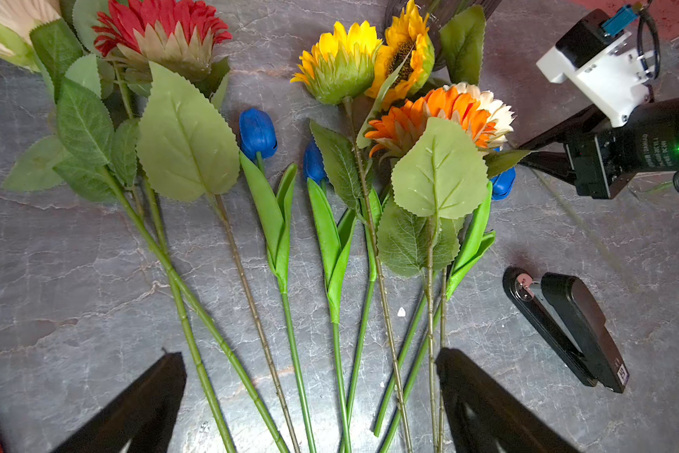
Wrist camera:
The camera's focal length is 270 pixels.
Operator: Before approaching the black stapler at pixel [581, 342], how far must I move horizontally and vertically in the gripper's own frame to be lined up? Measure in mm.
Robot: You'd move 278 mm to the right and 148 mm down.
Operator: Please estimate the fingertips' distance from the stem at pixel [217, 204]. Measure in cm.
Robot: 17.0 cm, roughly.
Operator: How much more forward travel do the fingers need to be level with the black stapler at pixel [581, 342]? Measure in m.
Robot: 0.126 m more.
